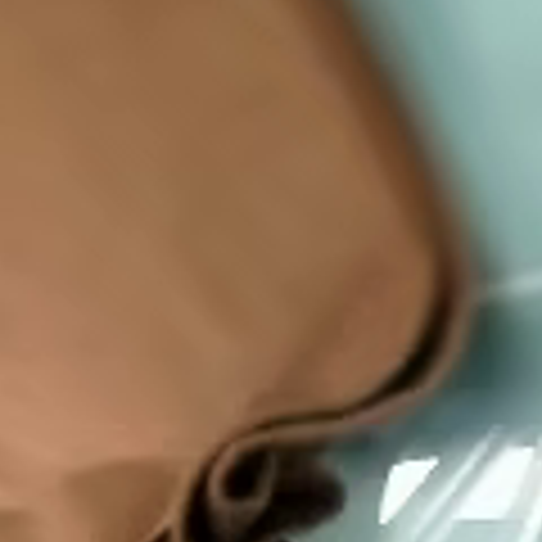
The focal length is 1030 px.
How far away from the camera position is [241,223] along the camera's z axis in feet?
0.549

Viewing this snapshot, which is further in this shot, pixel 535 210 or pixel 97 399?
pixel 97 399

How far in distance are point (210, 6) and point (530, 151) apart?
0.049 meters

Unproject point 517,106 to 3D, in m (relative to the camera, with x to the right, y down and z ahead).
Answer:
(0.031, -0.021, 0.135)

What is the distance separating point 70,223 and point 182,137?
3.3 centimetres

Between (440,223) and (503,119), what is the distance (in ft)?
0.063

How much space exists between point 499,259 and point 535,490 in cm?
4.1

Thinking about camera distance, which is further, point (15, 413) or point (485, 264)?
point (15, 413)

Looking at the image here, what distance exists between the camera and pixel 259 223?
16.6 cm

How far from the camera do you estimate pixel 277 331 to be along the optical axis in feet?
0.576

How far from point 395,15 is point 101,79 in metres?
0.051

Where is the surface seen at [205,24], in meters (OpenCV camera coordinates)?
(-0.010, -0.035, 0.152)

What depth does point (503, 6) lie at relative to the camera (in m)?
0.129

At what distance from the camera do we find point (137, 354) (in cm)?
19.4

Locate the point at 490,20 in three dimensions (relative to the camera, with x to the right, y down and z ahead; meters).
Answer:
(0.027, -0.031, 0.131)

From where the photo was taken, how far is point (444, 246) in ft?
0.497

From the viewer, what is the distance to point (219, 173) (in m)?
0.164

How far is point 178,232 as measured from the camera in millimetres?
174

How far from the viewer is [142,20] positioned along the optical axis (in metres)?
0.156

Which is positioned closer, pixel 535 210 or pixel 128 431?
pixel 535 210
